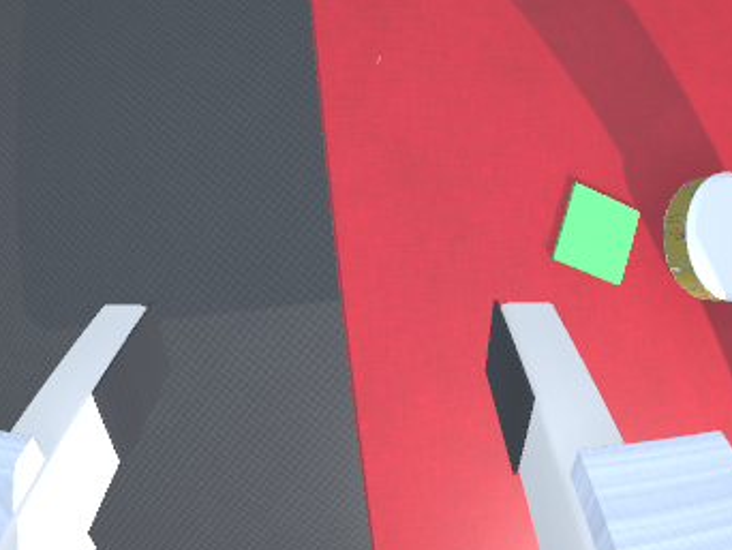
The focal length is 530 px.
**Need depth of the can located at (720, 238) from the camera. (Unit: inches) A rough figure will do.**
11 in

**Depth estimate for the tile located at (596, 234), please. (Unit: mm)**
309 mm

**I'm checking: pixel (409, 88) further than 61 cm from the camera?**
no

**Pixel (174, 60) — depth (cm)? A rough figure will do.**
94 cm

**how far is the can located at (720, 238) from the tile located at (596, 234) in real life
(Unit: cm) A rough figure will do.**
8 cm

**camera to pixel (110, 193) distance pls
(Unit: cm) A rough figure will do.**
94 cm

